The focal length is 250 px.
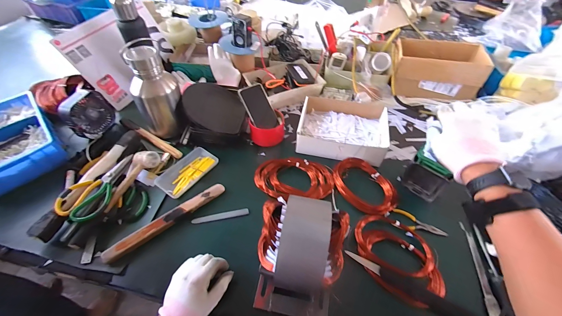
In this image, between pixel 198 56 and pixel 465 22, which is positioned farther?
pixel 465 22

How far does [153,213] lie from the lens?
0.597 meters

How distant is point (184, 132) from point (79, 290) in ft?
3.775

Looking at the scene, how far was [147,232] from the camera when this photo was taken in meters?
0.542

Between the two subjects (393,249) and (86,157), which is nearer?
(393,249)

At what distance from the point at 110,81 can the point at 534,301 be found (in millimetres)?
1092

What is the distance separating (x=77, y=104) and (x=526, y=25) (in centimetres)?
182.8

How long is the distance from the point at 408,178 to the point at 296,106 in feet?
1.420

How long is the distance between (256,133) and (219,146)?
0.114 m

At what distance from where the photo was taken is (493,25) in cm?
118.0

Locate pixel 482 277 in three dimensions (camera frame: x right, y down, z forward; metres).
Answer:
(0.418, 0.249, 0.512)

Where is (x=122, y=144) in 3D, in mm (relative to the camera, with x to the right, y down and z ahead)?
(-437, -38, 683)

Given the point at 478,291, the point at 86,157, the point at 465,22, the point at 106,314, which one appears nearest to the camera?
the point at 478,291

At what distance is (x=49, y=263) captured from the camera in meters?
0.528

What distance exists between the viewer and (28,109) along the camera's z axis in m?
0.761

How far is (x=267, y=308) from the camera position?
0.453 meters

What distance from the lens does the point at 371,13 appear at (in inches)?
32.02

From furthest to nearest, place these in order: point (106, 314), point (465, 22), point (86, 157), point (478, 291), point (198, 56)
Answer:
point (465, 22) > point (106, 314) > point (198, 56) > point (86, 157) > point (478, 291)

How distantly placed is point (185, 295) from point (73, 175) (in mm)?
477

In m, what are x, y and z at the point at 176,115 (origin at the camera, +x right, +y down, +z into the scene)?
(-0.304, -0.124, 0.714)

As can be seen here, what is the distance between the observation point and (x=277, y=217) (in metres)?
0.409

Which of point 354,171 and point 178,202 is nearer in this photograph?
point 178,202

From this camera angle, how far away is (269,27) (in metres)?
1.272
